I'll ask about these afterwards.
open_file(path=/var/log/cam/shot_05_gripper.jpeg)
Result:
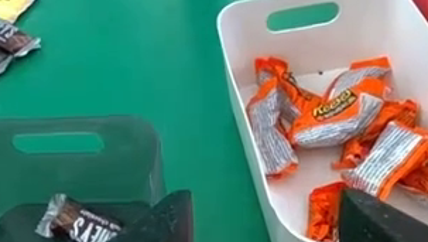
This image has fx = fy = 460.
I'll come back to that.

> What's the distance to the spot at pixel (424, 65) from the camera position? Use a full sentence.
The spot at pixel (424, 65) appears at a camera distance of 12.2 inches.
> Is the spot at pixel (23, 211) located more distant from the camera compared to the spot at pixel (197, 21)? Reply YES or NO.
NO
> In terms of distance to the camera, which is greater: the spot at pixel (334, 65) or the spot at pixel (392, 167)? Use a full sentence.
From the camera's viewpoint, the farther of the spot at pixel (334, 65) and the spot at pixel (392, 167) is the spot at pixel (334, 65).
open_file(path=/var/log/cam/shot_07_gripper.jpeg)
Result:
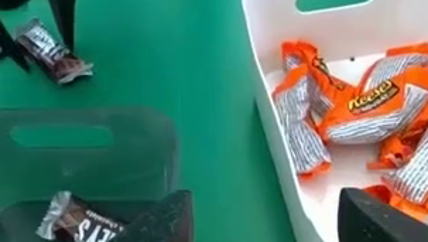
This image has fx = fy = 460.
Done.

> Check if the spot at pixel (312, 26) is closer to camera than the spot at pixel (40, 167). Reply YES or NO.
NO
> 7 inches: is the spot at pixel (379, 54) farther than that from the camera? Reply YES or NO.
YES
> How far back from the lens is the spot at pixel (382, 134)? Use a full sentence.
Judging by eye, the spot at pixel (382, 134) is 10.5 inches from the camera.
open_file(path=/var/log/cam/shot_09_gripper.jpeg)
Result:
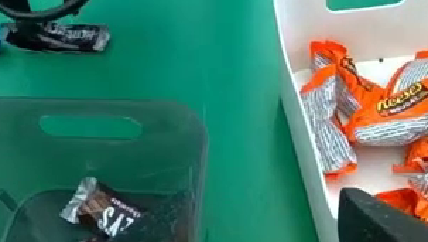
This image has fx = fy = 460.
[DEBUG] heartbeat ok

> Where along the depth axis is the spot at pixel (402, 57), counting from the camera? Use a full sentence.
The spot at pixel (402, 57) lies at roughly 13.4 inches from the camera.
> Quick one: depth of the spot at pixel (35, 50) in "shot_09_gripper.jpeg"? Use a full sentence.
The spot at pixel (35, 50) in "shot_09_gripper.jpeg" is at a depth of 15.3 inches.
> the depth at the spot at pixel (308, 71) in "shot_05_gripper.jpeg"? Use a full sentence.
Seen from the camera, the spot at pixel (308, 71) in "shot_05_gripper.jpeg" lies at a depth of 15.1 inches.
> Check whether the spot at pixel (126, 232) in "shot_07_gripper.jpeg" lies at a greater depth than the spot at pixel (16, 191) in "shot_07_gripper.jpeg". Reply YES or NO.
NO
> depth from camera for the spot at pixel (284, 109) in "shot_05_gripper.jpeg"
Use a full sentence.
From where the picture was taken, the spot at pixel (284, 109) in "shot_05_gripper.jpeg" is about 13.2 inches away.
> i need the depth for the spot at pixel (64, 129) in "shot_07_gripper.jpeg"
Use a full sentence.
From where the picture was taken, the spot at pixel (64, 129) in "shot_07_gripper.jpeg" is about 9.6 inches away.
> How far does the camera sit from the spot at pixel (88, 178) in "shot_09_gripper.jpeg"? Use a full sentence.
Measured from the camera, the spot at pixel (88, 178) in "shot_09_gripper.jpeg" is 11.0 inches away.
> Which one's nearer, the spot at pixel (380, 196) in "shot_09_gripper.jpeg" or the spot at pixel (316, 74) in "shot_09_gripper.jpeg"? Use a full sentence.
Comparing how far the spot at pixel (380, 196) in "shot_09_gripper.jpeg" and the spot at pixel (316, 74) in "shot_09_gripper.jpeg" are from the camera, the nearer is the spot at pixel (380, 196) in "shot_09_gripper.jpeg".
